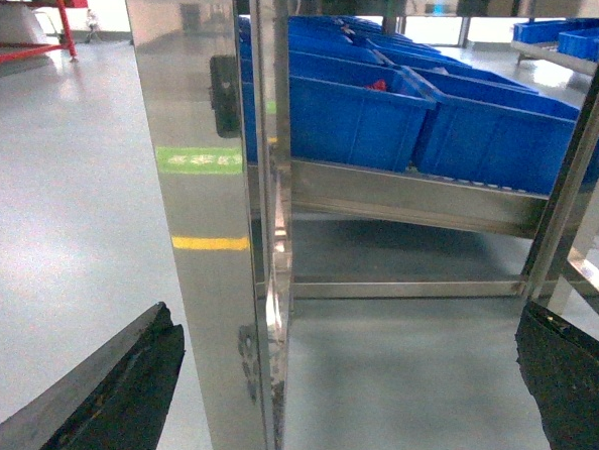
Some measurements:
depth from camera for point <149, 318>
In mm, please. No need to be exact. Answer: 94 millimeters.
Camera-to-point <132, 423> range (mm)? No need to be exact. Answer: 80 millimeters.
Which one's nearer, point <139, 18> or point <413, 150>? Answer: Point <139, 18>.
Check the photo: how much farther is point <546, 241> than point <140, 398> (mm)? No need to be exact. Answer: 756 millimeters.
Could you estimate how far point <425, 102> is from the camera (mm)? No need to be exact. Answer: 791 millimeters.
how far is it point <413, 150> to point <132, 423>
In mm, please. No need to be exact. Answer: 899 millimeters.
